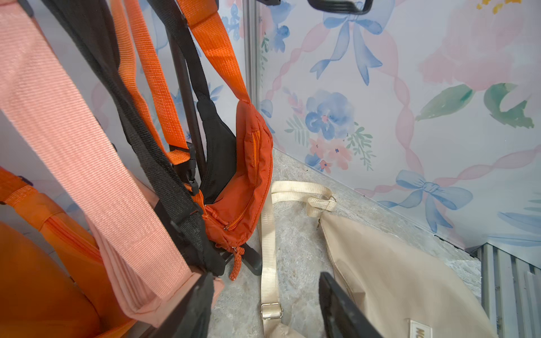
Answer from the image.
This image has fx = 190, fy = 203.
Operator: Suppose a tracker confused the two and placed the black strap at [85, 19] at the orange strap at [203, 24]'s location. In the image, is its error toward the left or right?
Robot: right
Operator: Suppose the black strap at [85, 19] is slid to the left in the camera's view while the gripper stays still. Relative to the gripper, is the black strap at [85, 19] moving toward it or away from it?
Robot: away from it
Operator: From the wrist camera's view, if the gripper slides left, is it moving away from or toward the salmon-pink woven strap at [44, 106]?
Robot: toward
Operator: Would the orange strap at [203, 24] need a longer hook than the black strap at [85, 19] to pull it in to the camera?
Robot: yes
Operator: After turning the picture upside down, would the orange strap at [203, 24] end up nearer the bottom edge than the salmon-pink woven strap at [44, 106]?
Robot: yes
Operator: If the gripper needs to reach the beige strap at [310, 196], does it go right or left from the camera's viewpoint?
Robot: right
